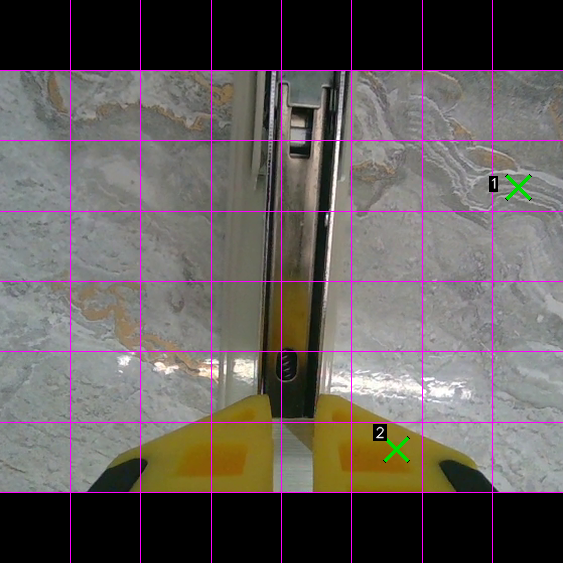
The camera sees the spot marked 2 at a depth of 68 mm.
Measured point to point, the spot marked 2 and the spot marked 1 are 94 mm apart.
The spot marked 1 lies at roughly 119 mm from the camera.
